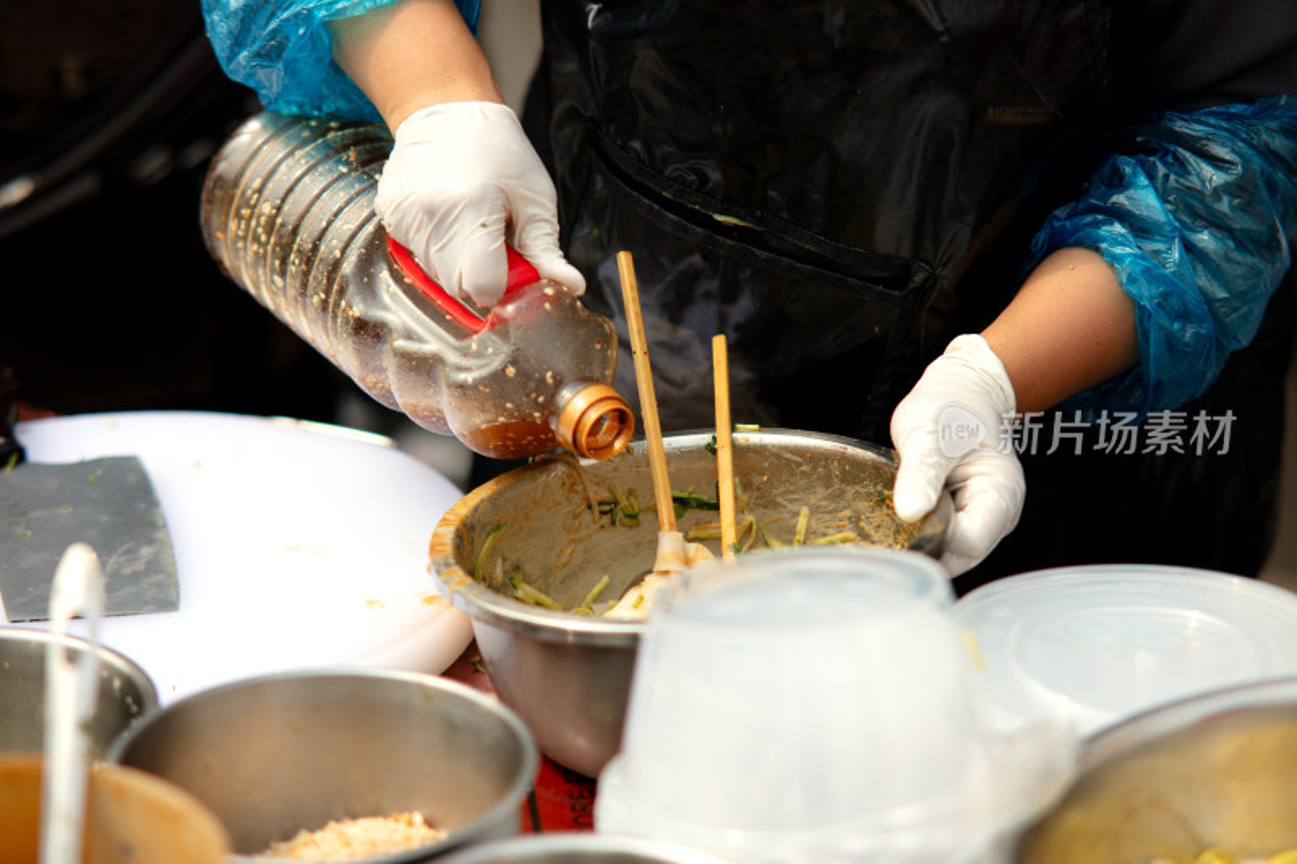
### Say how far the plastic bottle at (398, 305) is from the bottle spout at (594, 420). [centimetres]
17.9cm

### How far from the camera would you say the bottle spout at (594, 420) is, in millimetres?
938mm

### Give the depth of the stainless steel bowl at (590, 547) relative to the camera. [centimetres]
103.8cm

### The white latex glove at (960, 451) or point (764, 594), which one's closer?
point (764, 594)

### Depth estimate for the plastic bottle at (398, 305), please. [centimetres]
105.6cm

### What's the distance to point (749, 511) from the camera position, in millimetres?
1046mm

